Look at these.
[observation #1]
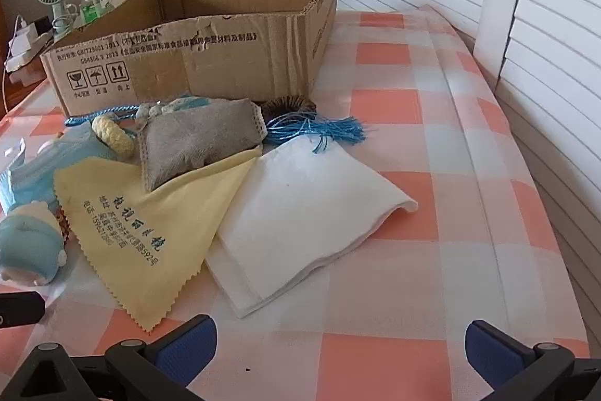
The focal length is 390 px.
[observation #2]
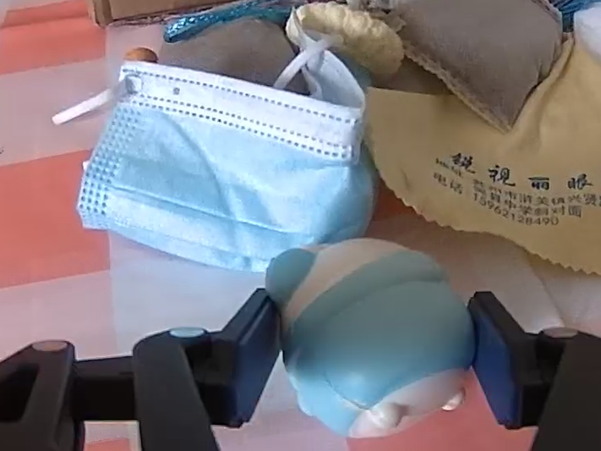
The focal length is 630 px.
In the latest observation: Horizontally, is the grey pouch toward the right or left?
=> right
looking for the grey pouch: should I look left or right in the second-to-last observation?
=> left
